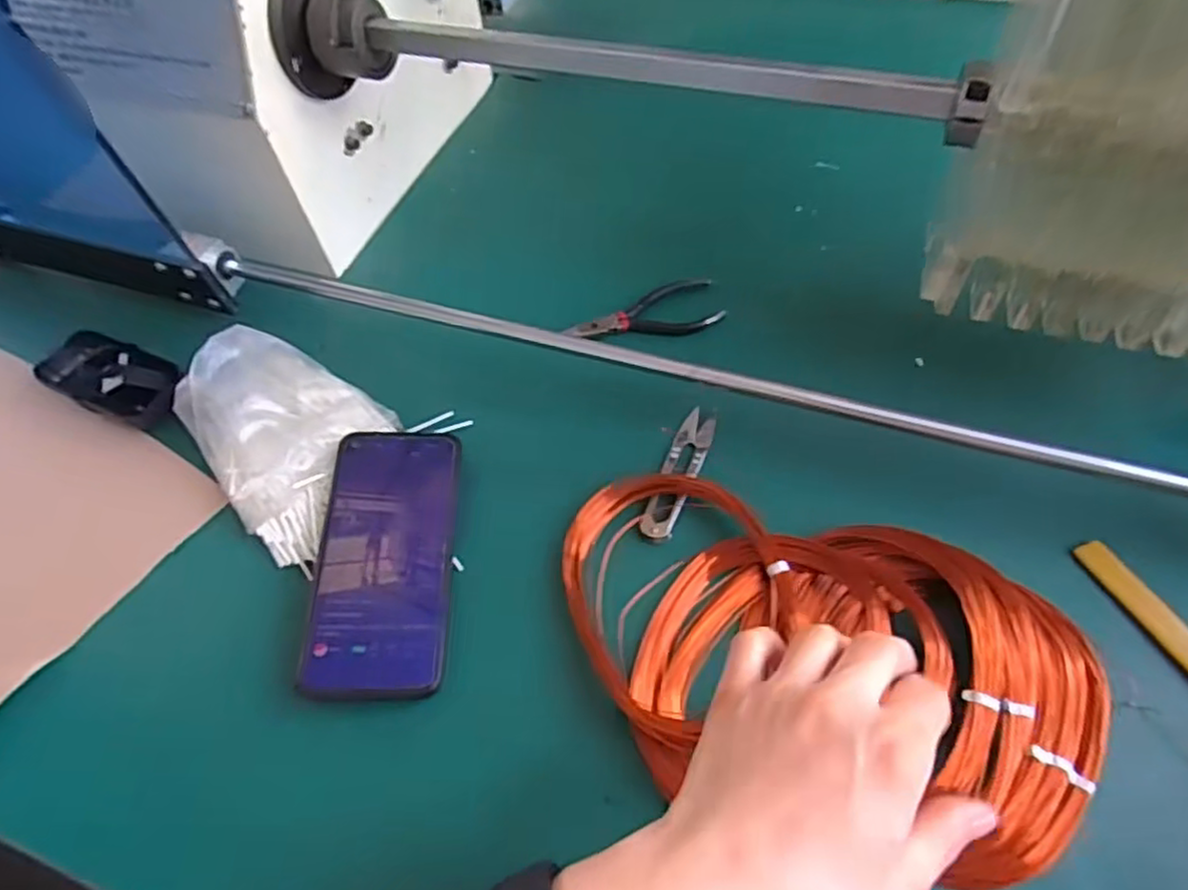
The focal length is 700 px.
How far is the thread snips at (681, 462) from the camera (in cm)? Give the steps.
Edge pixels: (700, 408), (641, 536)
Physical span across the view: about 8.7 cm
Span in pixels = sqrt((700 - 641)^2 + (536 - 408)^2) = 141 px
Distance = focal length * physical span / span in pixels = 700 * 8.7 / 141 = 43.2 cm
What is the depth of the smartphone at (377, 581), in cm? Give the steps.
Edge pixels: (394, 432), (367, 699)
Physical span across the view: about 15.6 cm
Span in pixels = sqrt((394 - 367)^2 + (699 - 432)^2) = 268 px
Distance = focal length * physical span / span in pixels = 700 * 15.6 / 268 = 40.7 cm
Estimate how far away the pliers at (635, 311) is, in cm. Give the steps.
Edge pixels: (562, 331), (725, 312)
Physical span across the view: about 12.2 cm
Span in pixels = sqrt((725 - 562)^2 + (331 - 312)^2) = 164 px
Distance = focal length * physical span / span in pixels = 700 * 12.2 / 164 = 52.1 cm
